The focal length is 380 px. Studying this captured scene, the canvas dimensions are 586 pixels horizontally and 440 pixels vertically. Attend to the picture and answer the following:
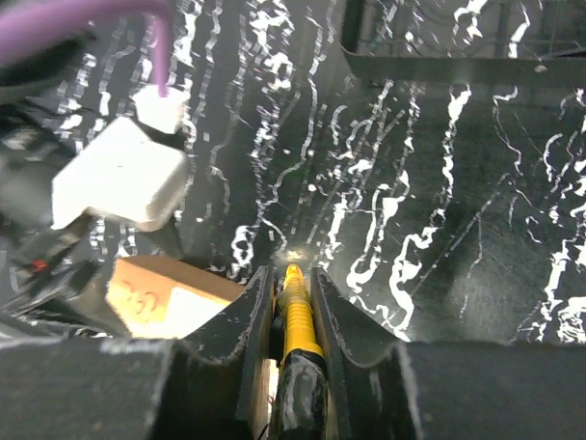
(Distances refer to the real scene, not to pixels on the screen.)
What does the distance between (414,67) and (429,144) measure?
7.4cm

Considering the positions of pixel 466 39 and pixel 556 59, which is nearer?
pixel 556 59

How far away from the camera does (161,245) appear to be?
34.0 centimetres

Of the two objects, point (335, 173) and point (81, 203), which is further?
point (335, 173)

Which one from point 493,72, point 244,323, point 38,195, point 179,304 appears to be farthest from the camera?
point 179,304

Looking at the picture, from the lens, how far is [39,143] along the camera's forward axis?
8.94 inches

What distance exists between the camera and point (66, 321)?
269 millimetres

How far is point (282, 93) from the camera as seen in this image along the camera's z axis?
0.41m

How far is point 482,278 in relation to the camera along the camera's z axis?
324 mm

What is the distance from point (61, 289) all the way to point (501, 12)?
40.8 cm

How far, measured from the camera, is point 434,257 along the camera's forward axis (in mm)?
340

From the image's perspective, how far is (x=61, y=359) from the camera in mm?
33

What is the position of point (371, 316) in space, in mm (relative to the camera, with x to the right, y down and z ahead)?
(74, 90, 354)

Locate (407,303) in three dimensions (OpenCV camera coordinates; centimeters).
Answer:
(10.5, 7.7, 34.5)

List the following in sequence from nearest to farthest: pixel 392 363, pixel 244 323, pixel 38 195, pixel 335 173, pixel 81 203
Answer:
1. pixel 392 363
2. pixel 244 323
3. pixel 81 203
4. pixel 38 195
5. pixel 335 173

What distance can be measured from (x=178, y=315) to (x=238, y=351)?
0.30m

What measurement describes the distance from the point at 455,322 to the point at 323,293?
267mm

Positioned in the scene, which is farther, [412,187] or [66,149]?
[412,187]

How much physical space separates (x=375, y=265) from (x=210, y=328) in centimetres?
28.9

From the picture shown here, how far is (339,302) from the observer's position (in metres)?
0.10

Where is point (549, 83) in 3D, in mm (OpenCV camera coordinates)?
(204, -108, 296)

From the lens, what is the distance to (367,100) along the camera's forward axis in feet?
1.23

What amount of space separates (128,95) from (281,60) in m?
0.21
